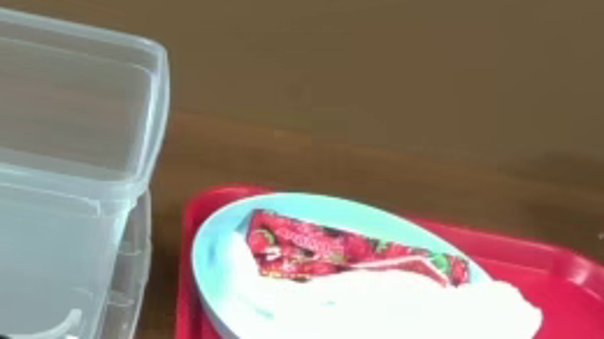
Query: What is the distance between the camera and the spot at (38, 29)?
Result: 16.5 inches
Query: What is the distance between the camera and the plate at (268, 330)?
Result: 15.0 inches
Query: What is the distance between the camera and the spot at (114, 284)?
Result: 15.0 inches
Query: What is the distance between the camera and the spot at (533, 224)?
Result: 23.8 inches
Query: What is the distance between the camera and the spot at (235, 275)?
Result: 16.3 inches
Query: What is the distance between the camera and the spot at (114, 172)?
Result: 18.5 inches
